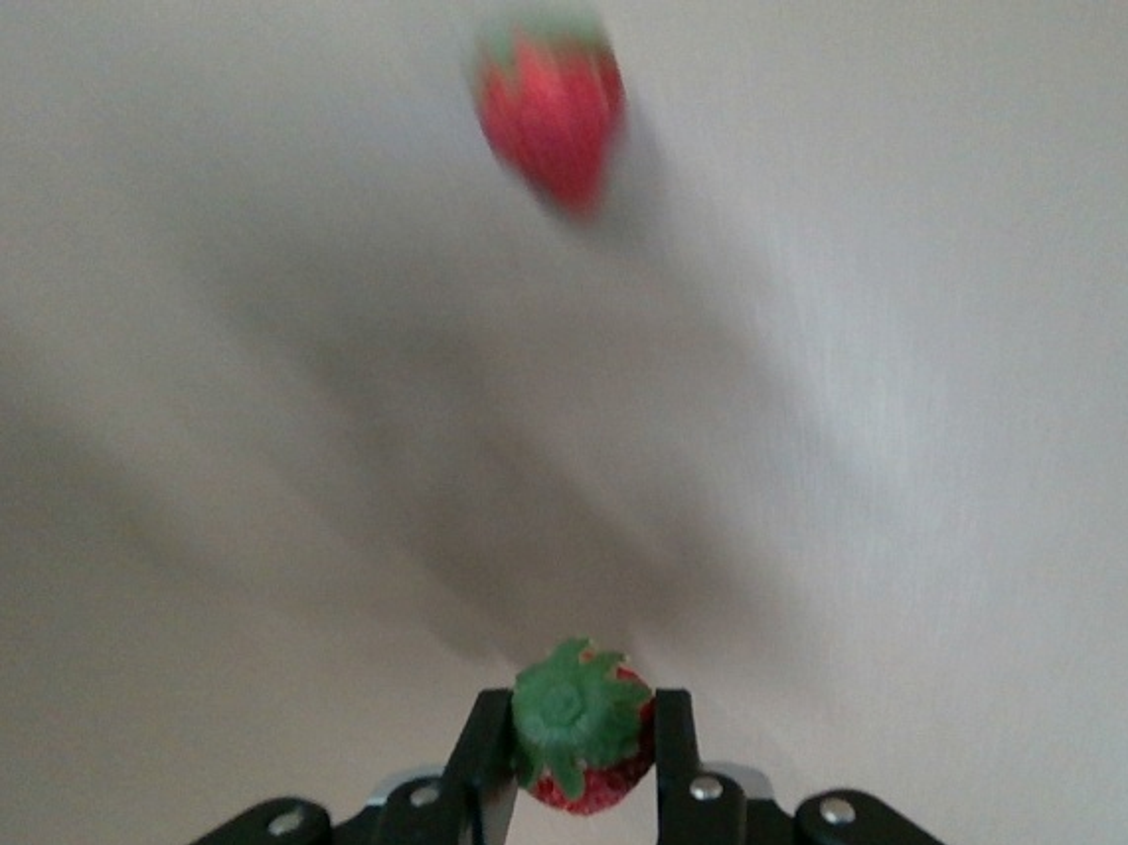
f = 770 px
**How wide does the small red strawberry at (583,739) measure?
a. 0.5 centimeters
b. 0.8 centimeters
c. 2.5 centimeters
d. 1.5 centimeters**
c.

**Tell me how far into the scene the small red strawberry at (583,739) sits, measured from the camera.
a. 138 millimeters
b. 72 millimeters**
a.

